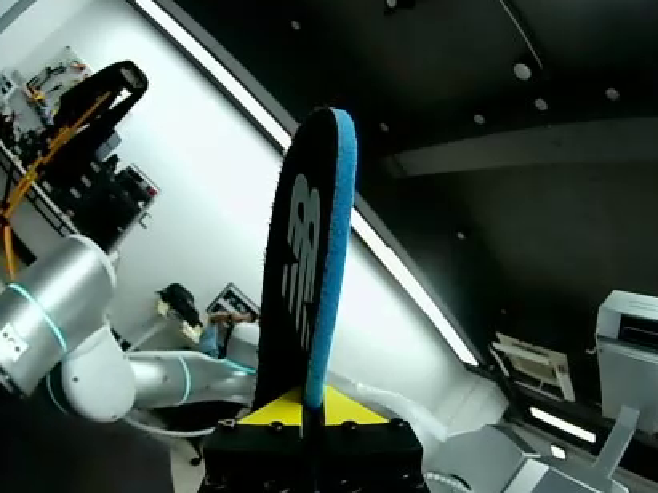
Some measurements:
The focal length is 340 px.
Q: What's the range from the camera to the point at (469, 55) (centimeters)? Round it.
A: 190 centimeters
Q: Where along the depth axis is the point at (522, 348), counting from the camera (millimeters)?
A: 3073 millimeters
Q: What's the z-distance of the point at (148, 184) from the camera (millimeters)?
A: 2462 millimeters
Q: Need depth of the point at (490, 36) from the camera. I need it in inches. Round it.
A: 66 inches
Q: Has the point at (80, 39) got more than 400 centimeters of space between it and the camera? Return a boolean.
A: false
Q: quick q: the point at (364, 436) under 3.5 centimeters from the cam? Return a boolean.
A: false
